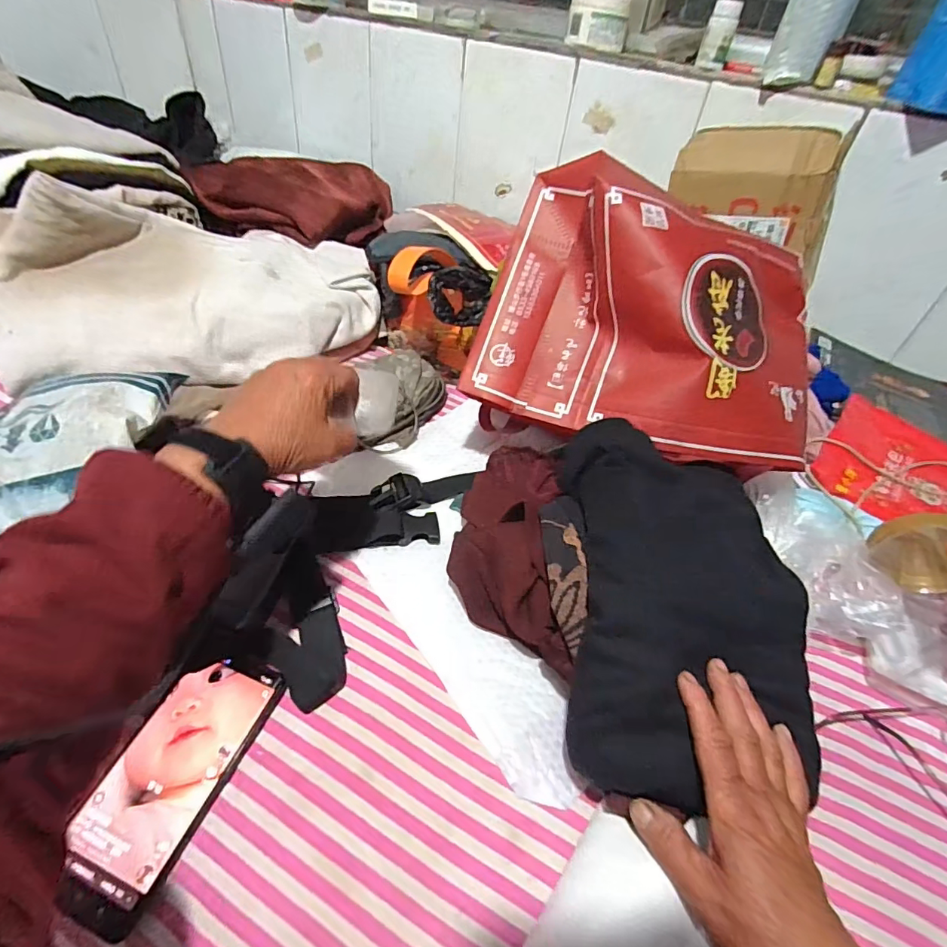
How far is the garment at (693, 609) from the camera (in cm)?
38.2
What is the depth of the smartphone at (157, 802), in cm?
34.9
